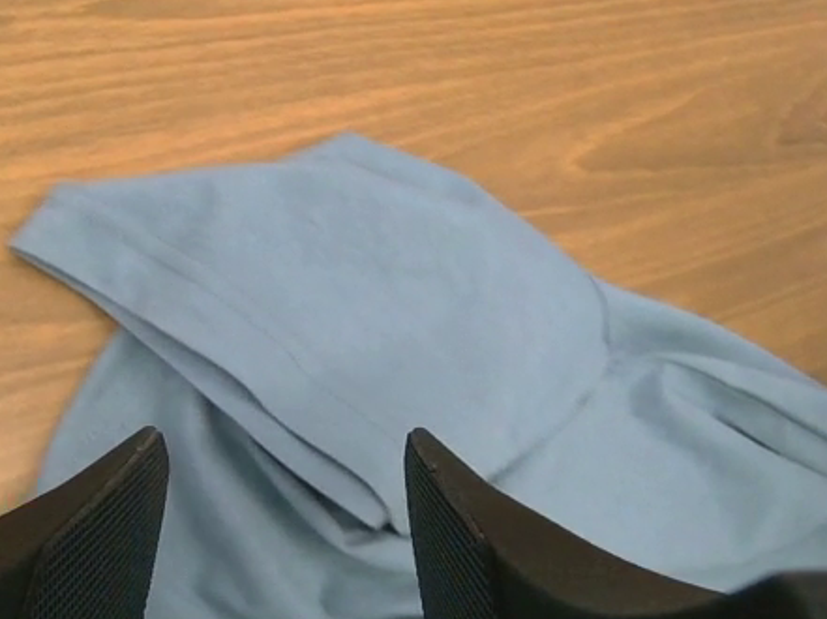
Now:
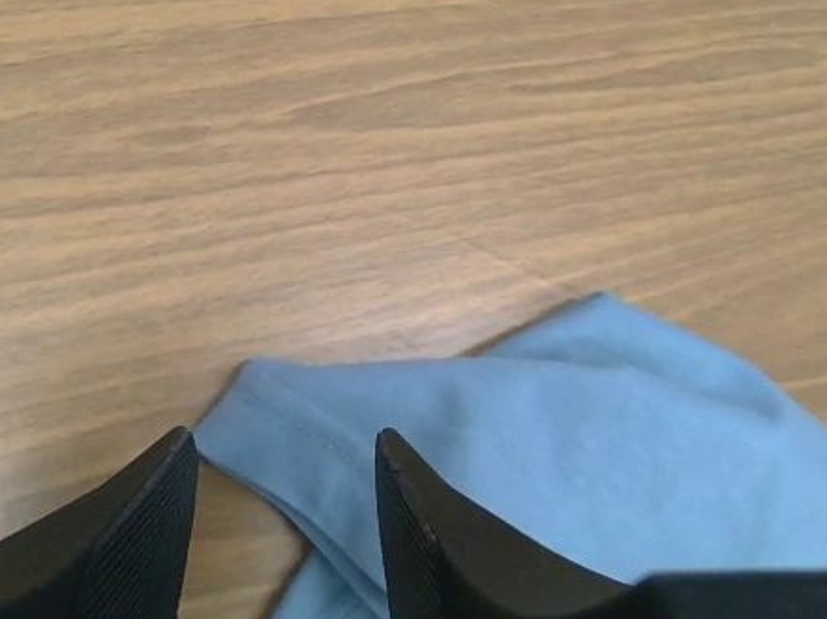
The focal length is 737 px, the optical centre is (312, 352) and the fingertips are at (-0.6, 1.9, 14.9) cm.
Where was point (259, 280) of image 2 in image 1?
[63, 129]
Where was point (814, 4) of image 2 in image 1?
out of view
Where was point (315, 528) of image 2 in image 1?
[114, 304]
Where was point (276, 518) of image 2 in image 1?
[83, 304]
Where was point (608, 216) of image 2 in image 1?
[356, 85]
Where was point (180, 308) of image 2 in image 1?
out of view
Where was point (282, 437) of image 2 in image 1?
[81, 234]
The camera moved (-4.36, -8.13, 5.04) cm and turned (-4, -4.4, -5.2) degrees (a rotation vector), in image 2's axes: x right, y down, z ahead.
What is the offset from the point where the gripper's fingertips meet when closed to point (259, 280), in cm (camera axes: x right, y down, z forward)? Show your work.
Match in image 1: (63, 129)
Lens distortion: small
Corrected for the turn = (63, 129) rotated by (4, 4.4, 5.2) degrees = (143, 58)
Disparity in y = 58 - 280 = -222 px
Pixels from centre = 58 - 352 = -294 px
Depth = (focal length · move down - pixels from centre · move ahead) / disparity = (737 · (-8.13) - (-294) · 5.04) / (-222) = (-5991.81 - (-1481.76)) / (-222) = -4510.05 / (-222) = 20.3 cm
Right of the camera = (x - centre x) · depth / focal length = (259 - 312) · 20.3 / 737 = -1.5 cm
Down from the camera = (y - centre y) · depth / focal length = (280 - 352) · 20.3 / 737 = -2.0 cm
Offset = (right, down, depth) - fingertips = (-1.5, -2.0, 20.3) - (-0.6, 1.9, 14.9) = (-0.9, -3.9, 5.4) cm
Is that point where the fingertips would close? no
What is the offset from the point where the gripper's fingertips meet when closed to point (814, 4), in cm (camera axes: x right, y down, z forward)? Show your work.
Match in image 1: out of view, so can't triangulate
Estimated depth ≈ 26.7 cm
Right of the camera ≈ 18.5 cm
Down from the camera ≈ -12.8 cm
Offset = (right, down, depth) - fingertips = (18.5, -12.8, 26.7) - (-0.6, 1.9, 14.9) = (19.1, -14.7, 11.8) cm
Is that point where the fingertips would close? no
